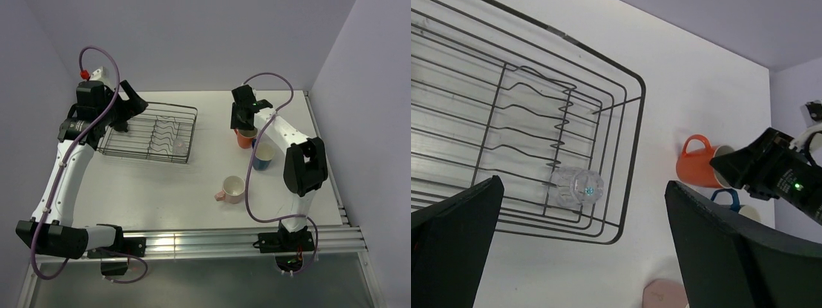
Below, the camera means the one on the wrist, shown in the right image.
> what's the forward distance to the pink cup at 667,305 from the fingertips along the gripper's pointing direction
25 millimetres
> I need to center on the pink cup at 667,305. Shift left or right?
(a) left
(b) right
(b)
